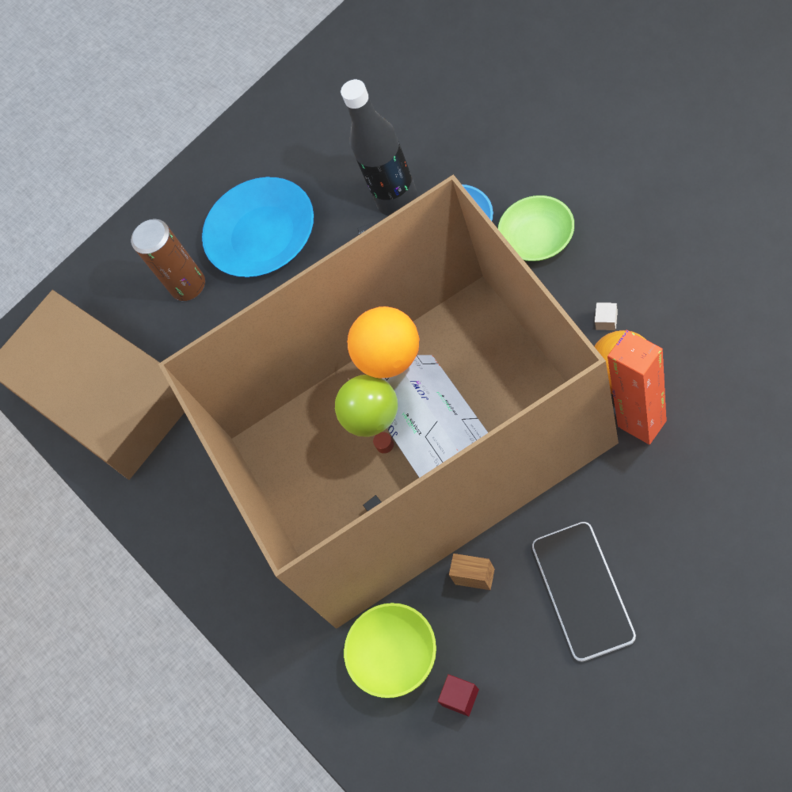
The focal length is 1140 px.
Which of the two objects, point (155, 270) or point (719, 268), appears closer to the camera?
point (719, 268)

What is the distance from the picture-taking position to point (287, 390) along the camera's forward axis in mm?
1458

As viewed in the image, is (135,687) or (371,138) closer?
(371,138)

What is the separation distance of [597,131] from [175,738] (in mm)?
1410

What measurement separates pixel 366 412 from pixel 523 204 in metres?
0.39

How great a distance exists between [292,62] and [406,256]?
52.7 centimetres

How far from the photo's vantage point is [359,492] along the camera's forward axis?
1.40m

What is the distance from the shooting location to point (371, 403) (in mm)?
1306

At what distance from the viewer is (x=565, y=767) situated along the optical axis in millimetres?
1216

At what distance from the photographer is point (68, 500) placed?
249.8cm

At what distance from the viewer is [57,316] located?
5.081 ft

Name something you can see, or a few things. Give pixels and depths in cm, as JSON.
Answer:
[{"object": "can", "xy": [168, 260], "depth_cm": 150.0}, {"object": "box", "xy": [90, 383], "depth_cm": 148.9}]

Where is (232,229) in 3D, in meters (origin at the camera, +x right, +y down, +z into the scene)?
(-0.233, -0.237, 1.621)

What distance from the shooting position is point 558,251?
145.7 cm

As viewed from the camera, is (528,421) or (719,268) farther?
(719,268)

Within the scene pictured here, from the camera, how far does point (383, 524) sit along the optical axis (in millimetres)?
1186

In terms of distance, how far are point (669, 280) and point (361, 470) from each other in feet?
1.49

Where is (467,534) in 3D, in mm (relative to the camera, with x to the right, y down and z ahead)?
(84, 161, 1328)
